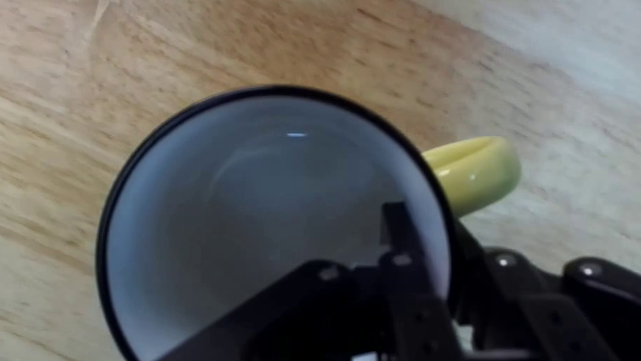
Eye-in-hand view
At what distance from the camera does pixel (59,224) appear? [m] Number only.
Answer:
0.226
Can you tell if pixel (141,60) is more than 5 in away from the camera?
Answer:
Yes
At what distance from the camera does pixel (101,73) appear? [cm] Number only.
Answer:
21.9
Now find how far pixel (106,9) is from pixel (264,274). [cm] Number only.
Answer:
12.8
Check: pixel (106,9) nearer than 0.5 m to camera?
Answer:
Yes
